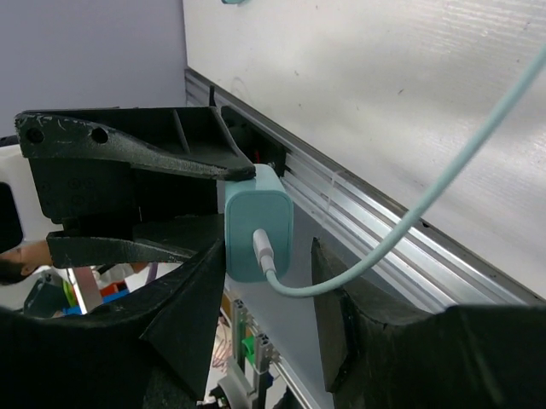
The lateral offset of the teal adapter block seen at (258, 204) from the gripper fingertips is 3 mm left.
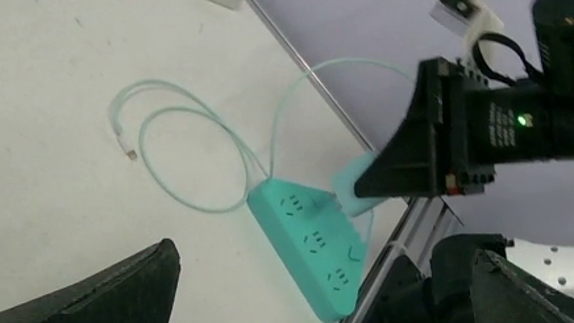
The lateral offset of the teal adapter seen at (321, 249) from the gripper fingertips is 18 mm left.
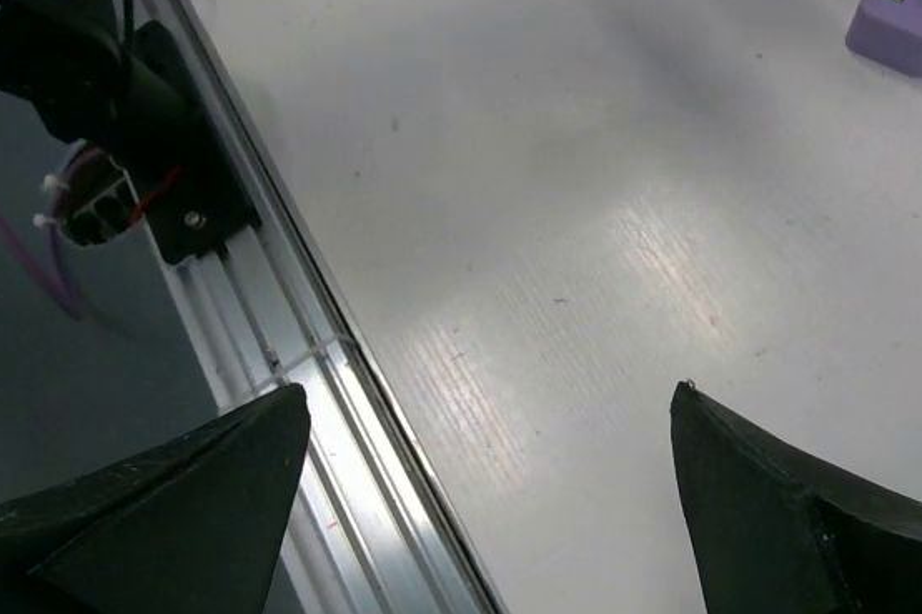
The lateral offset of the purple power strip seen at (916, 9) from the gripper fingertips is 206 mm right.
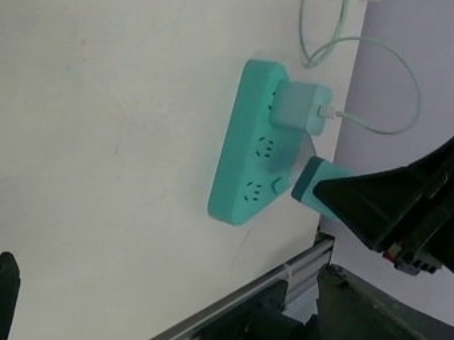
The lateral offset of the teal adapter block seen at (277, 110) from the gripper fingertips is 81 mm right.
